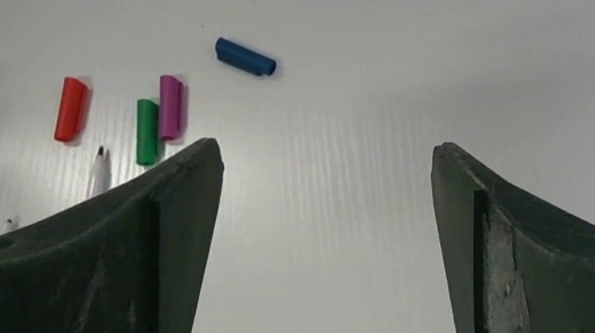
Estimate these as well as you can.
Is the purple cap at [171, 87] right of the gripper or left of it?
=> left
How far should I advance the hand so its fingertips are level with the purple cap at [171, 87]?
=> approx. 13.0 cm
